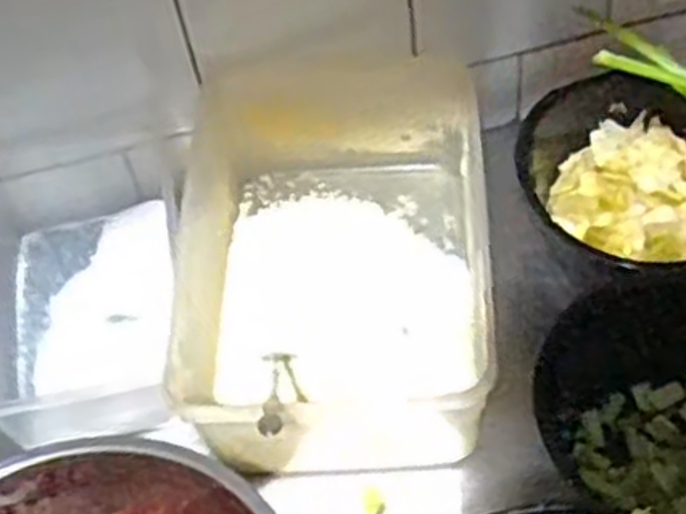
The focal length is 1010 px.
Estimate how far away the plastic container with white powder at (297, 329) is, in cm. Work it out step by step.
Opposite edges: (329, 58), (329, 471)
True size ≈ 27.9 cm
Size in the image = 471 − 58 = 413 px
Distance = focal length × true size ÷ size in the image = 1010 × 27.9 ÷ 413 = 68.2 cm
